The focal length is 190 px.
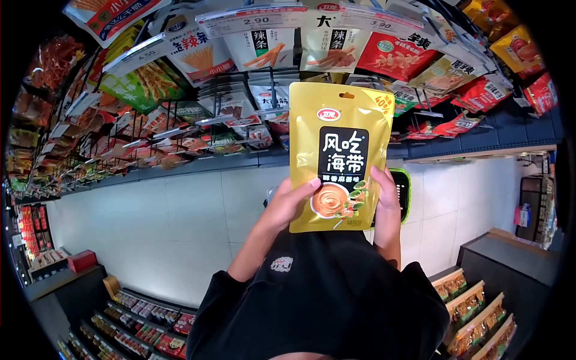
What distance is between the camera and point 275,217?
29.8 cm

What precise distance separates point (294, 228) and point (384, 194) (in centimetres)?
17.6

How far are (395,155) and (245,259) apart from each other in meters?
1.537

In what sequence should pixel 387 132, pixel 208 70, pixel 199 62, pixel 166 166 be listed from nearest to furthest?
pixel 387 132, pixel 199 62, pixel 208 70, pixel 166 166

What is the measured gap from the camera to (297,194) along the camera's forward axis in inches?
11.39

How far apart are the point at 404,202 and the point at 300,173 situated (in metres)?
1.065

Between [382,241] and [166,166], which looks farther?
[166,166]

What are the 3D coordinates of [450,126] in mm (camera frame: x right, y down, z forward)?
(833, -293, 617)

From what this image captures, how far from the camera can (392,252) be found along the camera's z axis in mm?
347

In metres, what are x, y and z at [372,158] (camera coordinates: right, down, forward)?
(0.142, -0.043, 0.281)

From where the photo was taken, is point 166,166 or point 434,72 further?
point 166,166

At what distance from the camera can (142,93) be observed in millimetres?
303

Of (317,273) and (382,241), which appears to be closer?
(317,273)

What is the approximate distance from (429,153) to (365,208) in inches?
44.77

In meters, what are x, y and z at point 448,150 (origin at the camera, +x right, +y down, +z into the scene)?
(1.020, -0.213, 0.807)

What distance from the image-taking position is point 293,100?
25.4 centimetres

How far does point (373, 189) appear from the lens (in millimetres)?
309

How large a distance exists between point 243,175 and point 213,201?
1.085 ft

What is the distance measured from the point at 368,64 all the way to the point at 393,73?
0.080m

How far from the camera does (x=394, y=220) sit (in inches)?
12.95

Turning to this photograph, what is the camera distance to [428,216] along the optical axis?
1410 millimetres

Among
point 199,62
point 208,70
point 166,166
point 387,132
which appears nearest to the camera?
point 387,132

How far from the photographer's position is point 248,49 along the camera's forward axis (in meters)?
0.278
